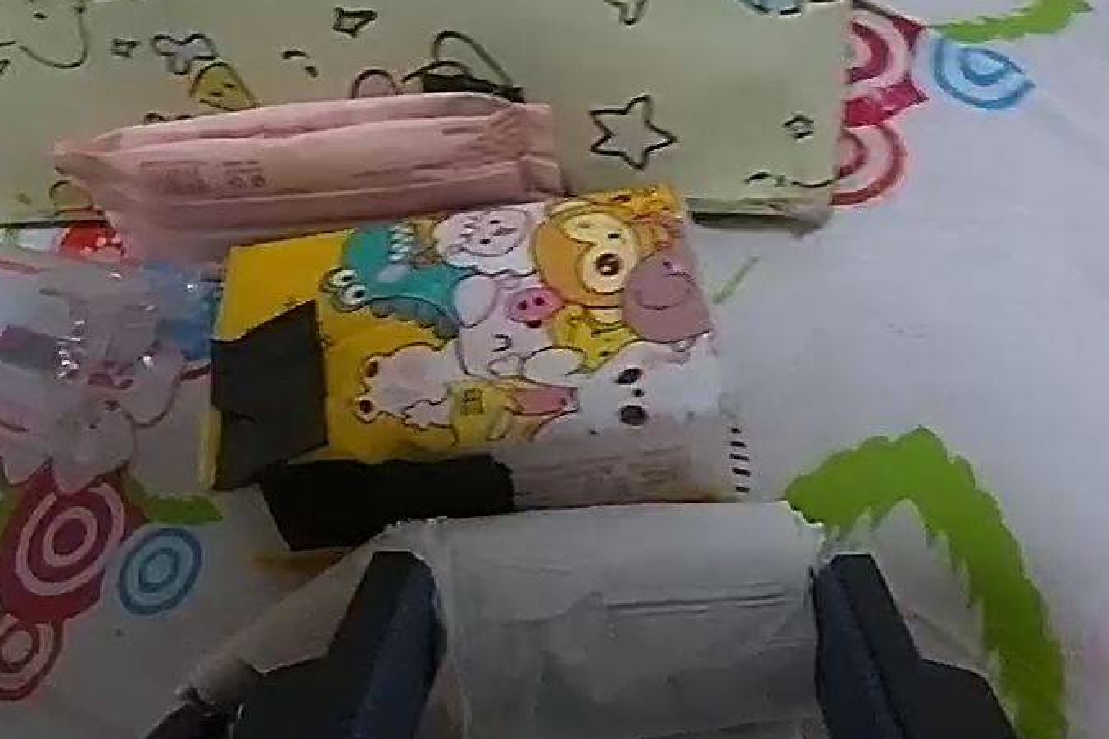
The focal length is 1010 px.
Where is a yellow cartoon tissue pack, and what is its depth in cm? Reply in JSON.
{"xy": [508, 354], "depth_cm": 13.6}
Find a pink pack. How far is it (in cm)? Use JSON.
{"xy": [199, 185], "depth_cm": 16.3}
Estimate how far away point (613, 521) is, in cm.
12.3
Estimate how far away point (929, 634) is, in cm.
12.9
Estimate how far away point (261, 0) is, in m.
0.15
